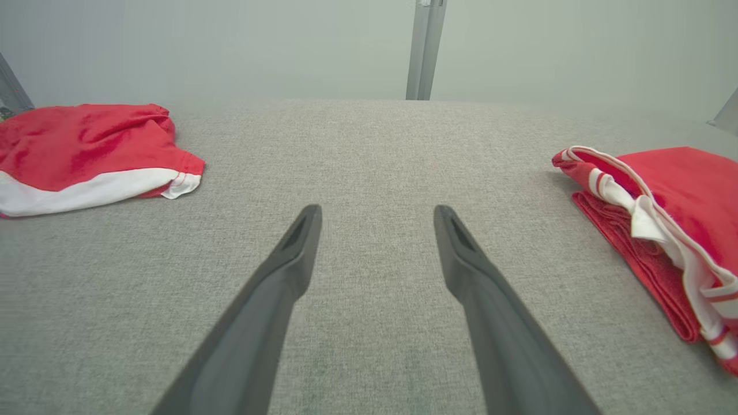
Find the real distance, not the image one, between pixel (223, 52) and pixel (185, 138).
approximately 0.414 meters
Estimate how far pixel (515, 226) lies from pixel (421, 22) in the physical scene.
approximately 0.567 meters
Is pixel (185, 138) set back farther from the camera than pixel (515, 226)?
yes
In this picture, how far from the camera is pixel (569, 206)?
approximately 0.234 meters
